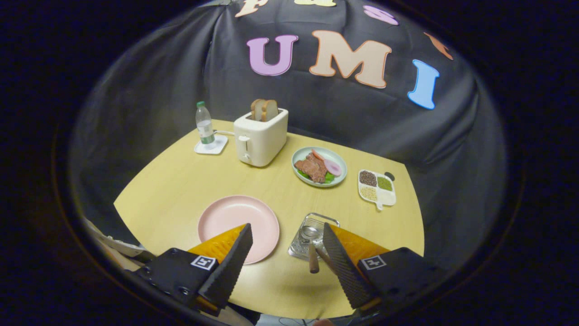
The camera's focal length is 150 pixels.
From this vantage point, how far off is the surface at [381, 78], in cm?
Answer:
42.6 cm
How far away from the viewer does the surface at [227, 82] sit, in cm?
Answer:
67.4 cm
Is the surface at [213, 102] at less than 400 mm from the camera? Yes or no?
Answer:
no
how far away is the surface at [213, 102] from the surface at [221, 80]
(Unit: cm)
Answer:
19.9 cm
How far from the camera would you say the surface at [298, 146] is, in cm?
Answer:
63.0 cm
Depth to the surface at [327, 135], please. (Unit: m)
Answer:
0.750 m
